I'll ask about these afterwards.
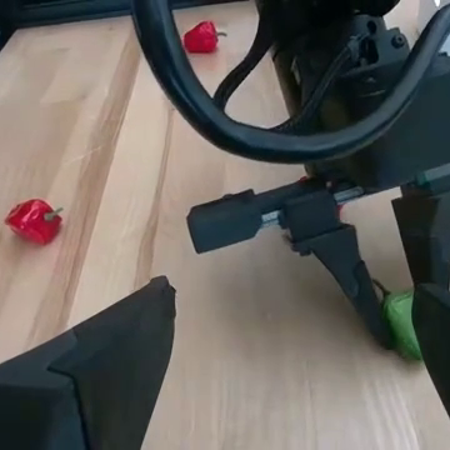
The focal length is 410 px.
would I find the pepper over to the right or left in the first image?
Left.
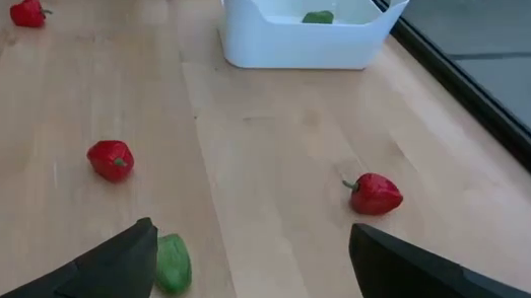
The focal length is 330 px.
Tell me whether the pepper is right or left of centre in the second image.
Right.
